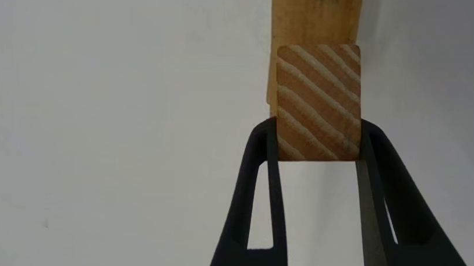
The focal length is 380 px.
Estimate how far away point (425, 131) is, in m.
0.19
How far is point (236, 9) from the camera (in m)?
0.17
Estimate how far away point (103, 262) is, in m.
0.35
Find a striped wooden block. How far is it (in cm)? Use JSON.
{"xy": [318, 68], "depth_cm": 10.5}
